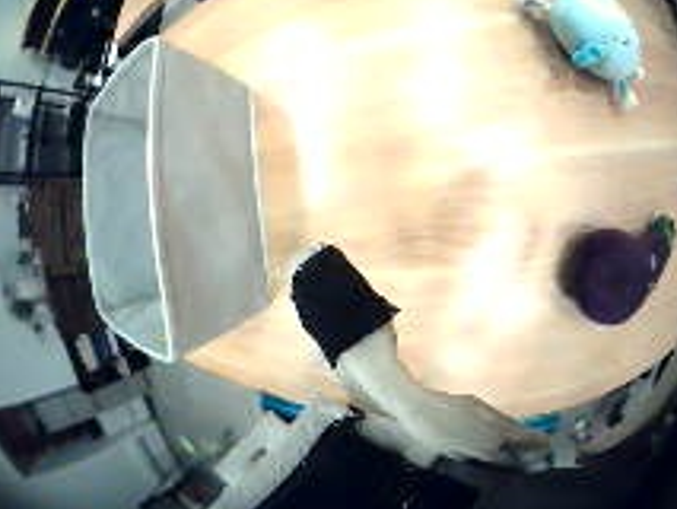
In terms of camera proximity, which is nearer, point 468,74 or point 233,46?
point 468,74

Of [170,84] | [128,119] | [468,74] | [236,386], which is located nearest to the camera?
[170,84]

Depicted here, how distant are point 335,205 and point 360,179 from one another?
4.1cm

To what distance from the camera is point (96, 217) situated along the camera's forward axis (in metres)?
0.244

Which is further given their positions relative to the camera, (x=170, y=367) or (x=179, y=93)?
(x=170, y=367)

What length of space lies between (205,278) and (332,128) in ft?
0.705

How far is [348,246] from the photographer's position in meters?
0.277

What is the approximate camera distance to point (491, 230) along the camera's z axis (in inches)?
8.91

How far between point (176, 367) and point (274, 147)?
7.786 feet

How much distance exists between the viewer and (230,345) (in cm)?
37.8

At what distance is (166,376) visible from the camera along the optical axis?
1932 millimetres

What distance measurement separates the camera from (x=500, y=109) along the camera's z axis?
0.193m

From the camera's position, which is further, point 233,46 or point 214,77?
point 233,46

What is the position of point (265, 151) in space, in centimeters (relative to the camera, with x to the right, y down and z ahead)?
(-9.4, -13.5, 28.4)

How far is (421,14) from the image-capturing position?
0.184 m

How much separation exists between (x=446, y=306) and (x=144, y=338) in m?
0.338

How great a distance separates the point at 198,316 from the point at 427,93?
12.72 inches

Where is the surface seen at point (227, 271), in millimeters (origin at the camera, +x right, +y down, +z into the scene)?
(-118, 23, 243)

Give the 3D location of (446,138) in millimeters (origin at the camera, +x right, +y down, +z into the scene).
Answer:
(115, -111, 219)

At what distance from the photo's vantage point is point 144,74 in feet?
0.585

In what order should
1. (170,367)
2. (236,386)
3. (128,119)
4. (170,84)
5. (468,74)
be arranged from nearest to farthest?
1. (170,84)
2. (468,74)
3. (128,119)
4. (236,386)
5. (170,367)

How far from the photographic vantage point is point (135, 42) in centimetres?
97.7

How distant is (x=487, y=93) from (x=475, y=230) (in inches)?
5.53
